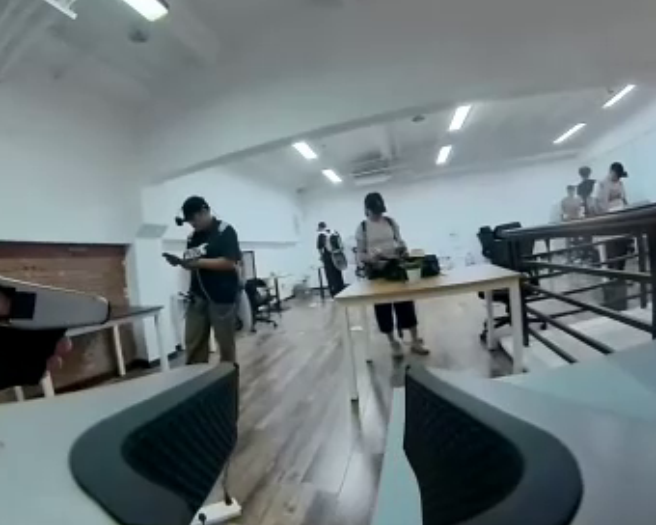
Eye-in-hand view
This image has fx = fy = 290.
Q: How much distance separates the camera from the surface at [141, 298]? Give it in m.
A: 2.854 m.
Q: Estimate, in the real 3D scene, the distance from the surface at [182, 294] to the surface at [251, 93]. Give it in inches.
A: 99.4 in.
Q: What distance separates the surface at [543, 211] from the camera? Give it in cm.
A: 465.8 cm.
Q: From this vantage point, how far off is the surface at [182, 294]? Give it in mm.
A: 3443 mm.
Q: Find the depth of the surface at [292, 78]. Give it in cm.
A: 237.8 cm.
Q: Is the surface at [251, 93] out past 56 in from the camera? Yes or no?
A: Yes.
